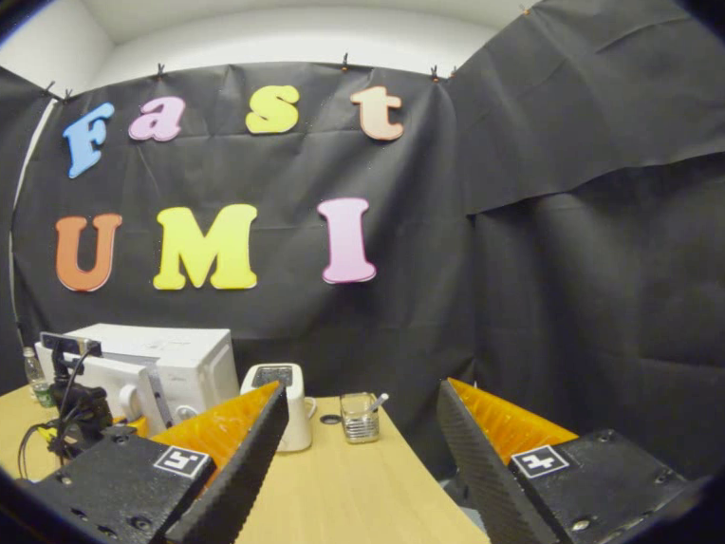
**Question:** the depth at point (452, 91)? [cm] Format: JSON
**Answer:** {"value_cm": 104.7}

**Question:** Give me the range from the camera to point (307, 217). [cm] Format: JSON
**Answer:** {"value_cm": 95.5}

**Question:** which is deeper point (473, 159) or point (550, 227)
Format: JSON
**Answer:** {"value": "point (473, 159)"}

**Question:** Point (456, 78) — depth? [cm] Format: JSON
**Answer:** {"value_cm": 99.7}

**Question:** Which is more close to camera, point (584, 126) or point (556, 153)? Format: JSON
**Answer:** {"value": "point (584, 126)"}

